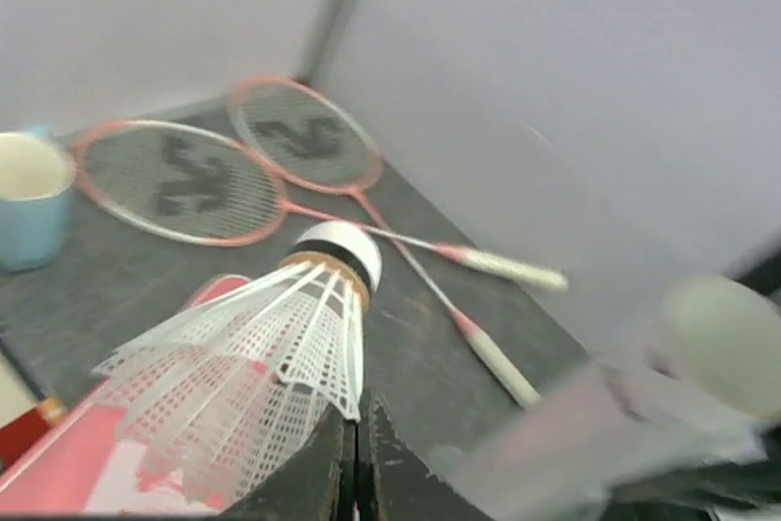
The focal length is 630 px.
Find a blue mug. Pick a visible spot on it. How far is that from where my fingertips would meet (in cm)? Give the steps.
Where the fingertips would meet: at (357, 398), depth: about 14.9 cm
Blue mug: at (18, 172), depth: about 54.5 cm
Ahead = object depth - fingertip depth = 54.5 - 14.9 = 39.6 cm
Right of the fingertips: about -30.0 cm
Down from the fingertips: about -14.6 cm
Total distance = sqrt(ahead^2 + right^2 + down^2) = sqrt(39.6^2 + (-30.0)^2 + (-14.6)^2) = 51.8 cm
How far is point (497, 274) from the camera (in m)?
0.892
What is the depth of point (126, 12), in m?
0.683
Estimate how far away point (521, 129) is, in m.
0.821
